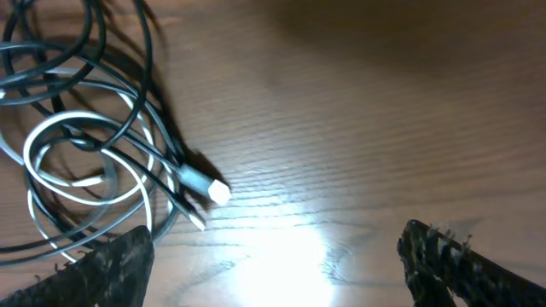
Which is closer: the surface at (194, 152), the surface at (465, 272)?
the surface at (465, 272)
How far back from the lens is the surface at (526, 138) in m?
approximately 0.189 meters
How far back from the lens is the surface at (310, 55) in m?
approximately 0.190 meters
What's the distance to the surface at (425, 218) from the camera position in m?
approximately 0.206 meters
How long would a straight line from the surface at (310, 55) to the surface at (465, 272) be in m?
approximately 0.158 meters
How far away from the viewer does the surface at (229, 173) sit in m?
approximately 0.213 meters
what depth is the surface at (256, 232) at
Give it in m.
approximately 0.221 meters
